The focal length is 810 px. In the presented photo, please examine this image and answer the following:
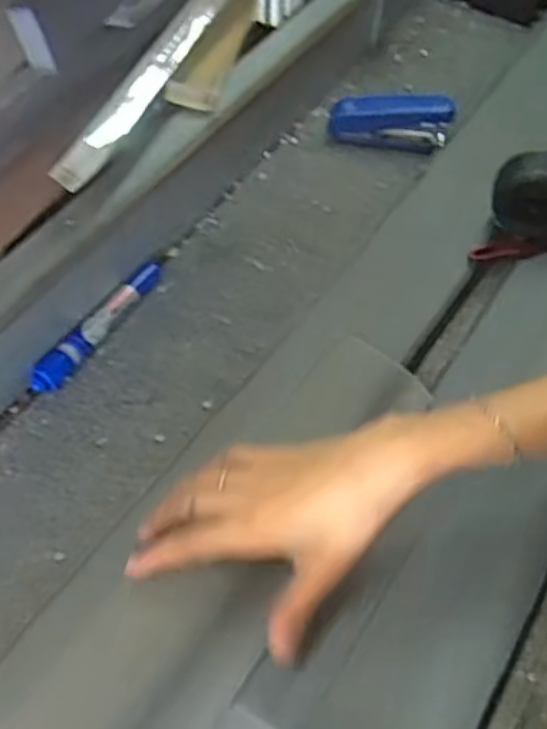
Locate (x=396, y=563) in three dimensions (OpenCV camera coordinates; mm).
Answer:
(72, 116, 482)

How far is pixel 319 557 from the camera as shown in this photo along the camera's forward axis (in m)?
0.430

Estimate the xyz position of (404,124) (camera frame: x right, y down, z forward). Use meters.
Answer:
(0.122, -0.224, 0.753)

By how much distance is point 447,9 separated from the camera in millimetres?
892

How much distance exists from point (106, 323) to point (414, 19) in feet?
1.771

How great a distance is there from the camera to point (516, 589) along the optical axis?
0.497m

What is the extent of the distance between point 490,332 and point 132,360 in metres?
0.267

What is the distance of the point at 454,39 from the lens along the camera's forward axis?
866 millimetres

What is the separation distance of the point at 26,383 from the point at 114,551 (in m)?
0.167

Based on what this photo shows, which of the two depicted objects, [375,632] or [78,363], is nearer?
[375,632]

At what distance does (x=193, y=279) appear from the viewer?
656 mm

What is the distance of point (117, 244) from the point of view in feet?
2.065

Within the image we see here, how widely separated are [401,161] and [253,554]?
0.441m

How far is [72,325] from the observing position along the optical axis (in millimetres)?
614

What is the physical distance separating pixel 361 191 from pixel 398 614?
0.388m

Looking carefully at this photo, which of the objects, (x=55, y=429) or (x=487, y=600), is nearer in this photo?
(x=487, y=600)

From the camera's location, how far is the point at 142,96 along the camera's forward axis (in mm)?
601

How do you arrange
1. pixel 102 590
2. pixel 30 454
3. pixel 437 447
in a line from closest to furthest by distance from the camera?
1. pixel 437 447
2. pixel 102 590
3. pixel 30 454

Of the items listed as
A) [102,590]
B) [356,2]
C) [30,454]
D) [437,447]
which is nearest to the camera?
[437,447]

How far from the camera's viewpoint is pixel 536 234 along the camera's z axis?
652mm

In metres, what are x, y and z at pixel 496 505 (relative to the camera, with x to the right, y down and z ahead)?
(0.137, 0.087, 0.504)

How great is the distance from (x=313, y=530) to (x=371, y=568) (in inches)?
2.67

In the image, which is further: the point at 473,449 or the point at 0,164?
the point at 0,164
